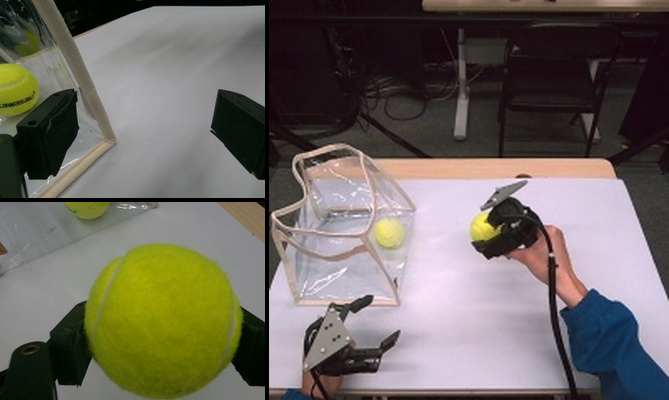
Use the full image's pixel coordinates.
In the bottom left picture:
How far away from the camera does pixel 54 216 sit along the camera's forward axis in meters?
0.27

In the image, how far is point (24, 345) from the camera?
0.07 m

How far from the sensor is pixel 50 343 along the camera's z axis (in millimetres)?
69

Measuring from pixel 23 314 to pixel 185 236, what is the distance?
240 mm

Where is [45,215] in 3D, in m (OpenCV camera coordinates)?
(-0.129, -0.127, 0.270)

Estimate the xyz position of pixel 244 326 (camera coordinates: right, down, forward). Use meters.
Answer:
(0.048, 0.011, 0.074)

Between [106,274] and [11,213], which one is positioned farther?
[11,213]

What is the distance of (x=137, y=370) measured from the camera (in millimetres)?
61

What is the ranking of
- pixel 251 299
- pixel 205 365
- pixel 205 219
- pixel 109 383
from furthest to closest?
1. pixel 205 219
2. pixel 251 299
3. pixel 109 383
4. pixel 205 365

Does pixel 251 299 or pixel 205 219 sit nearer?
pixel 251 299

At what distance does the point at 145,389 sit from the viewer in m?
0.06

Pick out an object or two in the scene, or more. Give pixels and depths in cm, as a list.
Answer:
- held tennis ball (162, 320): 5.9 cm

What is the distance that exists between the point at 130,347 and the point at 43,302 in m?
0.19

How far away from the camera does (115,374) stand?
0.07m

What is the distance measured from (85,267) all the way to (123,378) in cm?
19.7

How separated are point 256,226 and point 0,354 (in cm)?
41.6

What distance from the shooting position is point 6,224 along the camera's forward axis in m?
0.26

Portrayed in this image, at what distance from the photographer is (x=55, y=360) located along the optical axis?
7.0cm
